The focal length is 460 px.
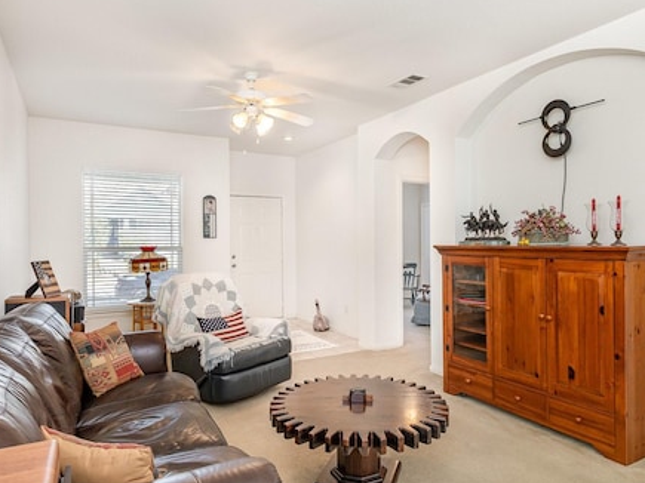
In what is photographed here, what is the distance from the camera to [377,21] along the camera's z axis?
2.90 metres

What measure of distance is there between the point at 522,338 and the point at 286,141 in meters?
4.21

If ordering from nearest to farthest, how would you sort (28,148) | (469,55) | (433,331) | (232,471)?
1. (232,471)
2. (469,55)
3. (433,331)
4. (28,148)

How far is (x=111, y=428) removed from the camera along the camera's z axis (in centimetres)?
215

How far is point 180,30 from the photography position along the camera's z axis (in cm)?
303

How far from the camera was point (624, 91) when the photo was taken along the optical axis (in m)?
3.07

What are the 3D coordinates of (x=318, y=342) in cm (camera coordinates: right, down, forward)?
(-5, 127, 569)

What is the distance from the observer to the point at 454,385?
3.82 m

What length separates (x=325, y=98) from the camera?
14.6 ft

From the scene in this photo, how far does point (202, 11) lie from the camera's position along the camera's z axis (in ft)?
9.09

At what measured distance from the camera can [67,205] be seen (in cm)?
539

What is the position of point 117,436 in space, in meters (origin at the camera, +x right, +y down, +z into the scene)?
(-0.91, 0.87, 2.06)

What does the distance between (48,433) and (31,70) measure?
3.57m

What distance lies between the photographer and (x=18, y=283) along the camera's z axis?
414 cm

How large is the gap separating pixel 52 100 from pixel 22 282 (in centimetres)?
180

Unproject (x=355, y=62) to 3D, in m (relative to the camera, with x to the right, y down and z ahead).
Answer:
(0.26, -1.39, 3.57)

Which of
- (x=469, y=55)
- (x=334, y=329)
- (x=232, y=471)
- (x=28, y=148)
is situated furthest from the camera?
(x=334, y=329)

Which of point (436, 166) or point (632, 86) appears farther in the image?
point (436, 166)

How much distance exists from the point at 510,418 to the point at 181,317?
2.78m

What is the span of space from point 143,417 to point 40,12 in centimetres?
247

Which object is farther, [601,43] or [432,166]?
[432,166]

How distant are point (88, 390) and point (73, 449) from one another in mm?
1630

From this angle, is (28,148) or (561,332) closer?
(561,332)
